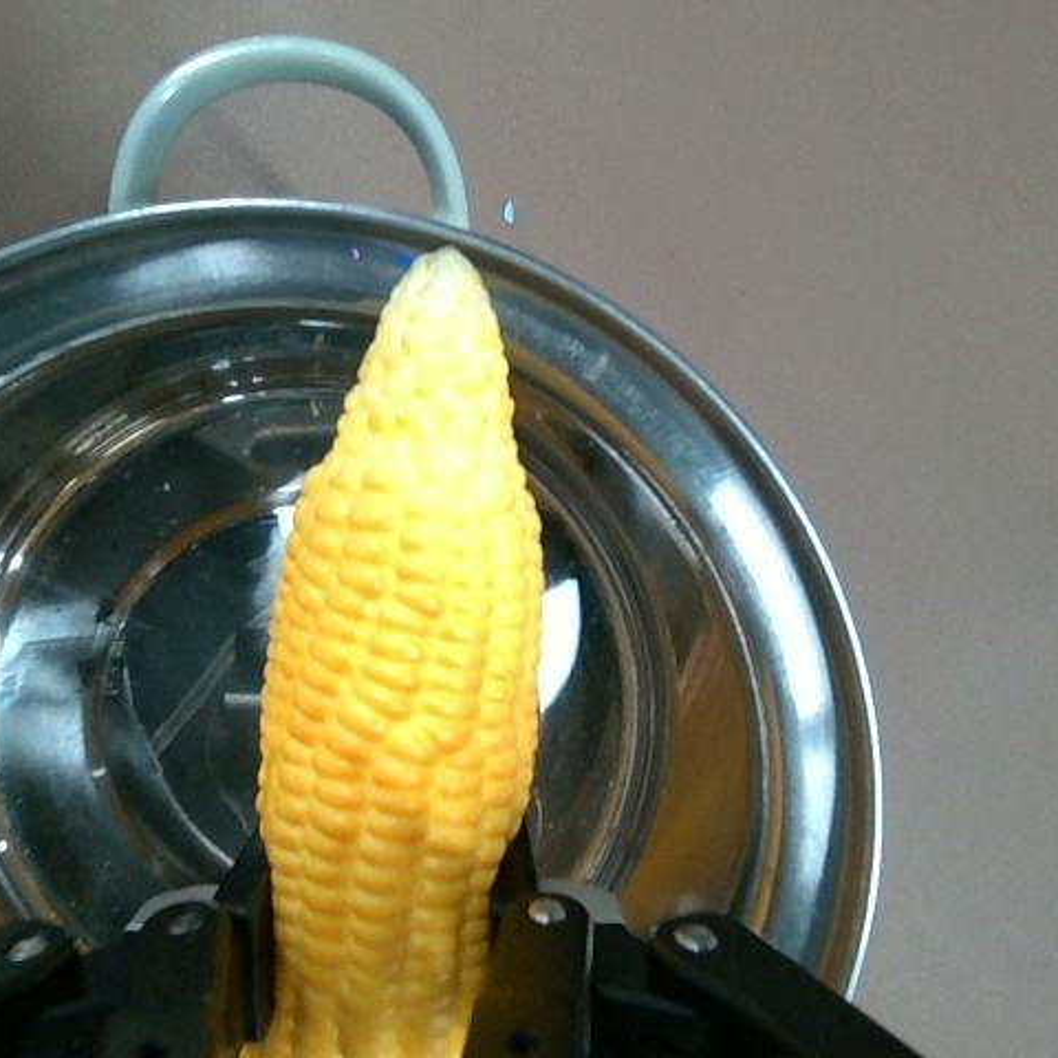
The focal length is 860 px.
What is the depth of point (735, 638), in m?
0.178
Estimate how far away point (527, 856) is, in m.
0.136
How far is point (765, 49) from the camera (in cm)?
29.4
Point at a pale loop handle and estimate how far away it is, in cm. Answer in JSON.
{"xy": [287, 62], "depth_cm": 18.5}
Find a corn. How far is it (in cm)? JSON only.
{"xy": [402, 662], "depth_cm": 11.9}
